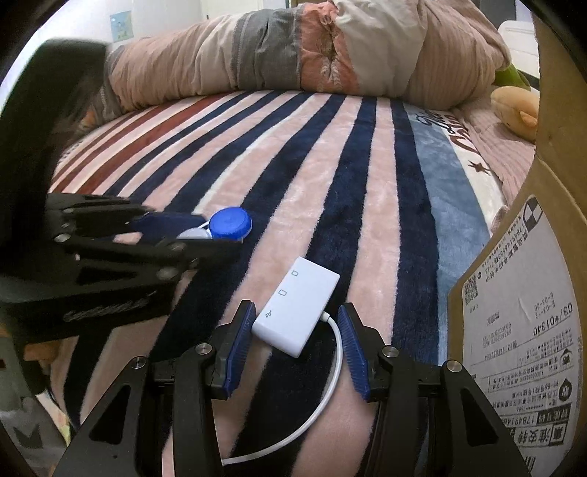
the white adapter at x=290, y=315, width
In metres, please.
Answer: ~0.027 m
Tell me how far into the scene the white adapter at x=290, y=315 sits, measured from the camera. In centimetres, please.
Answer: ~10.7 cm
